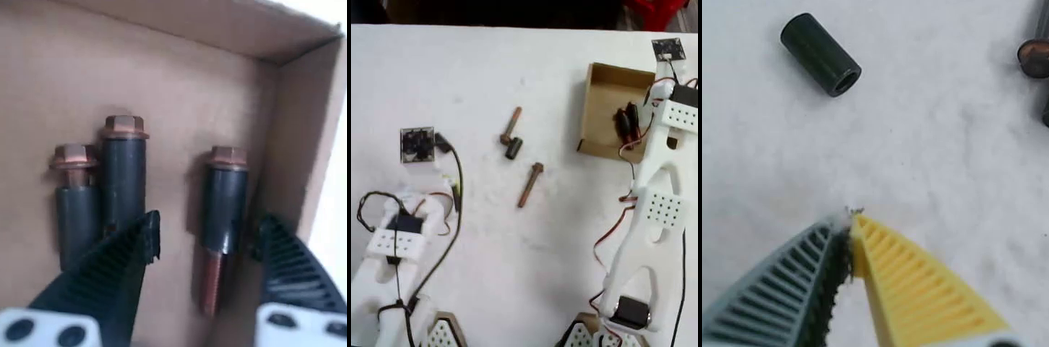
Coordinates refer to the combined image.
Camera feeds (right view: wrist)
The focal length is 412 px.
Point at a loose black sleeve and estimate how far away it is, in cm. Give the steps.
Location: (821, 56)
Opposite edges: (788, 21), (850, 87)
Size in pixels = √((850 − 788)² + (87 − 21)²) = 91 px
Actual size ≈ 3.8 cm
Distance from the camera = focal length × actual size / size in pixels = 412 × 3.8 / 91 = 17.2 cm
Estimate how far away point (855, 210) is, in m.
0.169
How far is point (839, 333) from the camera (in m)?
0.153
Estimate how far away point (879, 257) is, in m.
0.108
